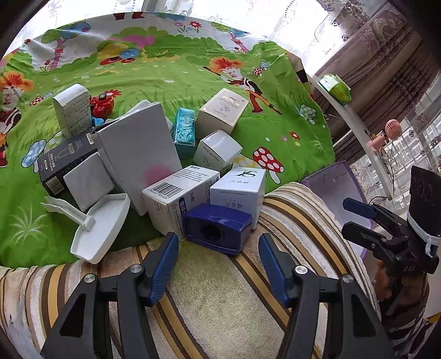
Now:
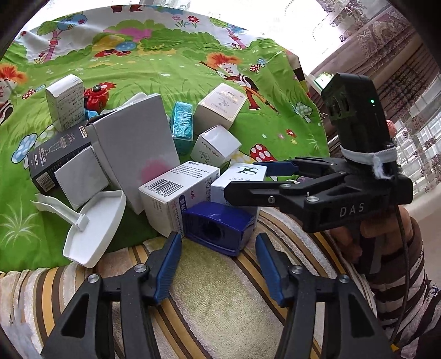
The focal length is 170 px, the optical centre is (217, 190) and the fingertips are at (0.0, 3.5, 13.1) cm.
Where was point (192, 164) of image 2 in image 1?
[194, 168]
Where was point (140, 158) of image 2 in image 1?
[143, 163]
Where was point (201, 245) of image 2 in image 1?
[201, 245]
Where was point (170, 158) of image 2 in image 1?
[172, 163]
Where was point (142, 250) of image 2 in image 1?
[144, 249]
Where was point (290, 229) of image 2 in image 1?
[288, 230]
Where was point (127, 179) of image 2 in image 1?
[131, 183]
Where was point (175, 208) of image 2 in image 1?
[175, 210]
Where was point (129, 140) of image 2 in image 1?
[132, 147]
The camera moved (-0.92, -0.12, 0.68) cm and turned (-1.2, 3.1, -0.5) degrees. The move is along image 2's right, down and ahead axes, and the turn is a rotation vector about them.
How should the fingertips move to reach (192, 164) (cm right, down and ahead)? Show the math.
In image 1: (194, 168)
Lens distortion: small
With the camera's turn undone = (194, 168) rotated by (1.2, -3.1, 0.5) degrees = (185, 164)
Shift in x = 185 − 192 = -7 px, too small to triangulate
Depth ≈ 16.7 cm
Right of the camera = (x − centre x) × depth ÷ focal length = (192 − 217) × 16.7 ÷ 170 = -2.5 cm
Down from the camera = (y − centre y) × depth ÷ focal length = (164 − 190) × 16.7 ÷ 170 = -2.6 cm
From the fingertips = (right, down, depth) − fingertips = (-2.5, -2.6, 16.7) − (0.0, 3.5, 13.1) = (-2.5, -6.1, 3.6) cm
Would closing now pinch that exact spot? no
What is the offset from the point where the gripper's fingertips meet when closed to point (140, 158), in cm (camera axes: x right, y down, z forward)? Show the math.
In image 1: (143, 163)
Lens distortion: small
With the camera's turn undone = (143, 163) rotated by (1.2, -3.1, 0.5) degrees = (132, 158)
Shift in x = 132 − 140 = -8 px, too small to triangulate
Depth ≈ 12.6 cm
Right of the camera ≈ -6.2 cm
Down from the camera ≈ -2.7 cm
From the fingertips = (right, down, depth) − fingertips = (-6.2, -2.7, 12.6) − (0.0, 3.5, 13.1) = (-6.2, -6.2, -0.5) cm
Would closing now pinch that exact spot? no
